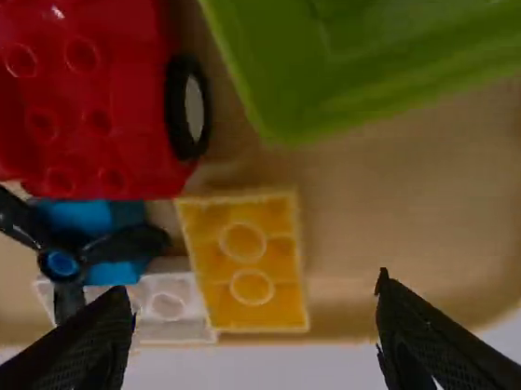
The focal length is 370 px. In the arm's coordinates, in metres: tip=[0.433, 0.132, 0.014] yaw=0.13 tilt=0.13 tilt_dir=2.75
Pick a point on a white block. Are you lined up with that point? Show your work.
White block: pixel (170, 302)
Going straight down, the gripper lands at: (258, 274)
Gap right in the picture ≈ -0.034 m
Gap up in the picture ≈ -0.025 m
Picture right, in the arm's axes = (cos(yaw), sin(yaw)) = (cos(0.13), sin(0.13)) = (0.992, 0.130)
Picture up, in the arm's axes = (-sin(yaw), cos(yaw)) = (-0.130, 0.992)
Move = gap right × picture right + gap up × picture up = -0.034 × (0.992, 0.130) + (-0.025) × (-0.130, 0.992) = (-0.030, -0.029) m
Goal = tip + move = (0.433, 0.132) + (-0.030, -0.029) = (0.403, 0.103) m
Distance to move = √((-0.030)² + (-0.029)²) = 0.042 m
Lined up (within 0.02 m)? 0.042 ≥ 0.02, so no
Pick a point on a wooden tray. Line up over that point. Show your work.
Wooden tray: pixel (412, 195)
Going straight down, the gripper lands at: (258, 274)
Gap right in the picture ≈ 0.046 m
Gap up in the picture ≈ 0.017 m
Picture right, in the arm's axes = (cos(yaw), sin(yaw)) = (cos(0.13), sin(0.13)) = (0.992, 0.130)
Picture up, in the arm's axes = (-sin(yaw), cos(yaw)) = (-0.130, 0.992)
Move = gap right × picture right + gap up × picture up = 0.046 × (0.992, 0.130) + 0.017 × (-0.130, 0.992) = (0.043, 0.023) m
Goal = tip + move = (0.433, 0.132) + (0.043, 0.023) = (0.476, 0.155) m
Distance to move = √(0.043² + 0.023²) = 0.049 m
Lined up before moving (within 0.02 m)? 0.049 ≥ 0.02, so no
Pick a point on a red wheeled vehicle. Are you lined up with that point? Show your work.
Red wheeled vehicle: pixel (123, 111)
Going straight down, the gripper lands at: (258, 274)
Gap right in the picture ≈ -0.030 m
Gap up in the picture ≈ 0.049 m
Picture right, in the arm's axes = (cos(yaw), sin(yaw)) = (cos(0.13), sin(0.13)) = (0.992, 0.130)
Picture up, in the arm's axes = (-sin(yaw), cos(yaw)) = (-0.130, 0.992)
Move = gap right × picture right + gap up × picture up = -0.030 × (0.992, 0.130) + 0.049 × (-0.130, 0.992) = (-0.036, 0.045) m
Goal = tip + move = (0.433, 0.132) + (-0.036, 0.045) = (0.397, 0.177) m
Distance to move = √((-0.036)² + 0.045²) = 0.058 m
Lined up (within 0.02 m)? 0.058 ≥ 0.02, so no
